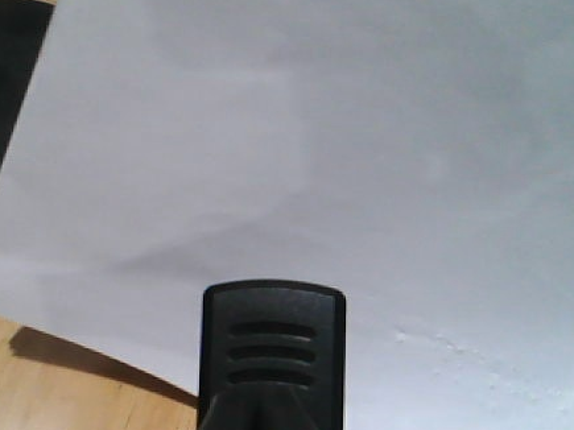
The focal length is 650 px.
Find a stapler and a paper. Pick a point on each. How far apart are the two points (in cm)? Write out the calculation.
Stapler: at (275, 344), depth ≈ 13.0 cm
Paper: at (374, 181), depth ≈ 25.6 cm
Difference in the image plane ≈ 6.7 cm
Depth difference = 25.6 - 13.0 = 12.6 cm
Distance = √(difference in the image plane² + depth difference²) = √(6.7² + 12.6²) = 14.3 cm
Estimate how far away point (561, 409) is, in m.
0.22
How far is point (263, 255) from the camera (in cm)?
24.4
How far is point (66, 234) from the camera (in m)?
0.24
